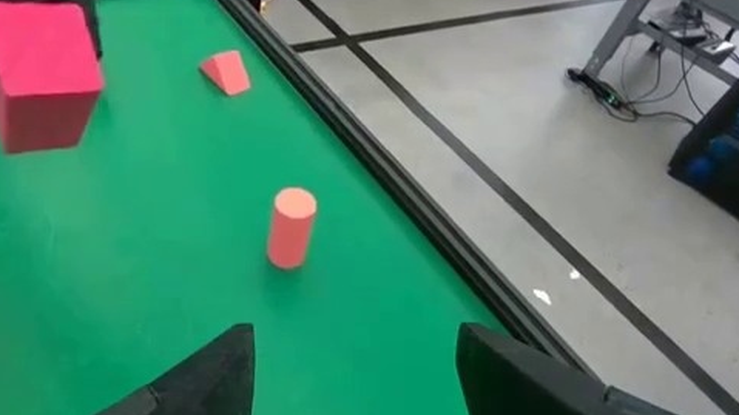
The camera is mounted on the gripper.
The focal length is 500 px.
An arrow drawn on the photo from the pink-red bar block near <293, 215> to the red block near <43, 94> points which way horizontally, left or right?
Left
Which would survive longer if the image were gradually cropped from the left: the red block near <43, 94> or the pink-red bar block near <293, 215>?
The pink-red bar block
